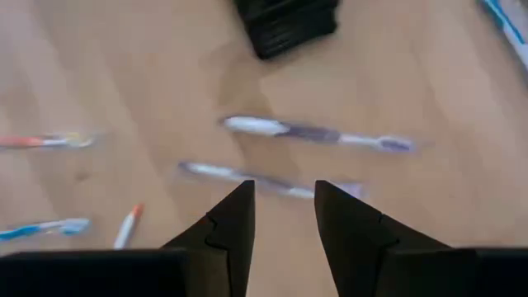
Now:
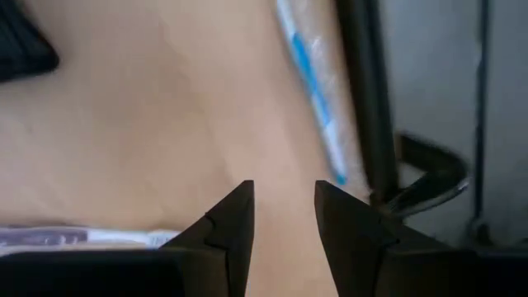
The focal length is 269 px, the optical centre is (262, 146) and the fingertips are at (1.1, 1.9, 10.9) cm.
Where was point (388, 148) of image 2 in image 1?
out of view
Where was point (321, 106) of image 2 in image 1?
[513, 32]
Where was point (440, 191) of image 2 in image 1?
out of view
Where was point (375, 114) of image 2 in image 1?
out of view
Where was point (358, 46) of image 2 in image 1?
out of view
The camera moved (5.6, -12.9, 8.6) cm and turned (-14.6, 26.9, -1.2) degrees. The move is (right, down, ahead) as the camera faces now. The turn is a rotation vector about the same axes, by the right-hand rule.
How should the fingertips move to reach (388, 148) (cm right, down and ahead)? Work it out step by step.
Same point in image 1: out of view, so can't triangulate
Depth ≈ 19.8 cm
Right of the camera = (x - centre x) · depth / focal length = (388 - 262) · 19.8 / 269 = 9.3 cm
Down from the camera = (y - centre y) · depth / focal length = (148 - 146) · 19.8 / 269 = 0.1 cm
From the fingertips = (right, down, depth) - fingertips = (9.3, 0.1, 19.8) - (1.1, 1.9, 10.9) = (8.2, -1.8, 8.9) cm
Between the fingers? no
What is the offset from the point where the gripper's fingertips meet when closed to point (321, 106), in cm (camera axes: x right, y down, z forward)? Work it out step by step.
Same point in image 1: (513, 32)
Lens distortion: small
Corrected for the turn = (513, 32) rotated by (14.6, -26.9, 1.2) degrees = (358, -12)
Shift in y = -12 - 106 = -118 px
Pixels from centre = -12 - 146 = -158 px
Depth = (focal length · move down - pixels from centre · move ahead) / shift = (269 · (-12.9) - (-158) · 8.6) / (-118) = (-3470.1 - (-1358.8)) / (-118) = -2111.3 / (-118) = 17.9 cm
Right of the camera = (x - centre x) · depth / focal length = (321 - 262) · 17.9 / 269 = 3.9 cm
Down from the camera = (y - centre y) · depth / focal length = (106 - 146) · 17.9 / 269 = -2.7 cm
From the fingertips = (right, down, depth) - fingertips = (3.9, -2.7, 17.9) - (1.1, 1.9, 10.9) = (2.8, -4.6, 7.0) cm
Between the fingers? no
